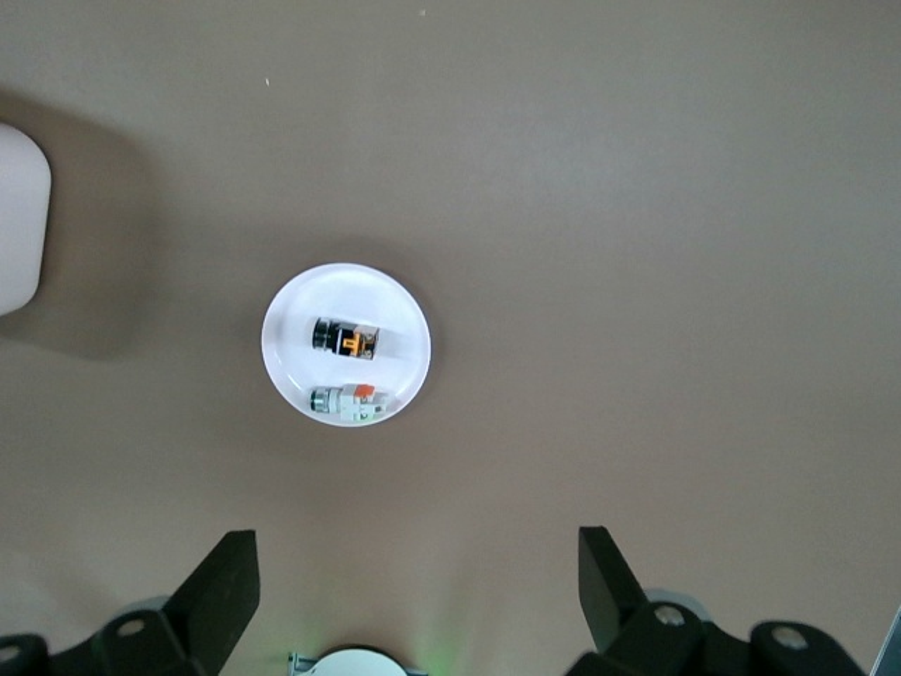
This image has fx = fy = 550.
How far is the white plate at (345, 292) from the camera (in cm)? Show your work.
Real span ≈ 18.1 cm
Opposite edges: (262, 345), (430, 345)
Span in pixels = 430 − 262 = 168 px
Distance from the camera = focal length × real span / span in pixels = 550 × 18.1 / 168 = 59.3 cm
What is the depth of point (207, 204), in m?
0.570
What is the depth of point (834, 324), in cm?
59.6
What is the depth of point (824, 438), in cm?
63.1
